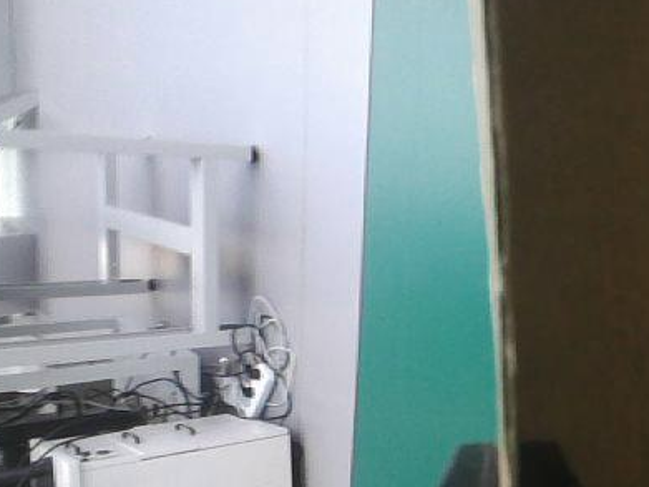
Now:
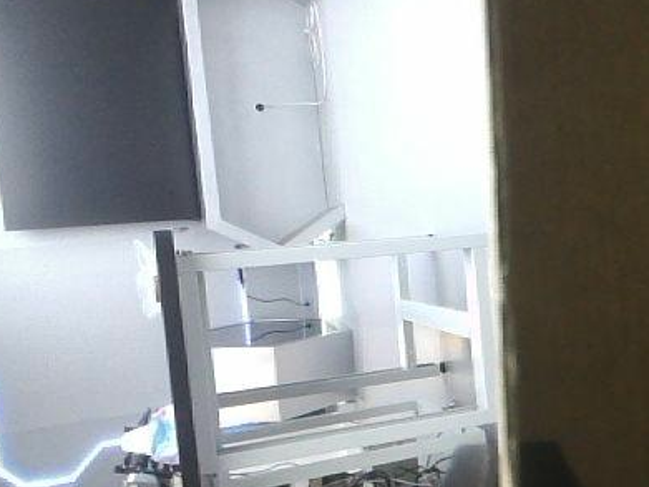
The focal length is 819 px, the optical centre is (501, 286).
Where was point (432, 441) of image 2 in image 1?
[134, 362]
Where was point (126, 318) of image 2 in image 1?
out of view
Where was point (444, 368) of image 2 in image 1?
[153, 285]
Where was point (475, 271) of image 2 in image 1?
[203, 184]
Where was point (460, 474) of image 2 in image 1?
on the gripper
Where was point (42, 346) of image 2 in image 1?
out of view
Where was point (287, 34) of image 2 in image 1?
out of view
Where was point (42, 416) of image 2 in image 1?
out of view
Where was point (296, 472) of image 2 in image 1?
out of view
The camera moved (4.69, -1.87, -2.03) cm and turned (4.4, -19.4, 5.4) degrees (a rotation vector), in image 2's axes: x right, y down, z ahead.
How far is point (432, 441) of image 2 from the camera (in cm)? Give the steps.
In image 1: (134, 362)
Lens distortion: small
Corrected for the turn = (134, 362) rotated by (-4.4, 19.4, -5.4) degrees = (441, 437)
Disparity in x = 441 - 432 = 9 px, too small to triangulate
Depth ≈ 320.2 cm
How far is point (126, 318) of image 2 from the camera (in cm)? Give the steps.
In image 1: out of view, so can't triangulate
Depth ≈ 503.2 cm
